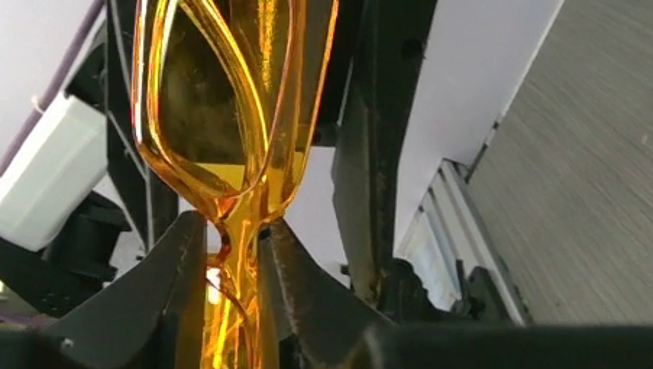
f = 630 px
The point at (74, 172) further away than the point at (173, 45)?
yes
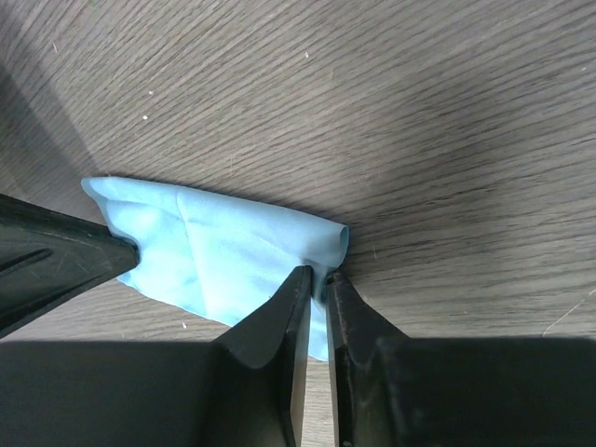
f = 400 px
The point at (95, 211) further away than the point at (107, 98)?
yes
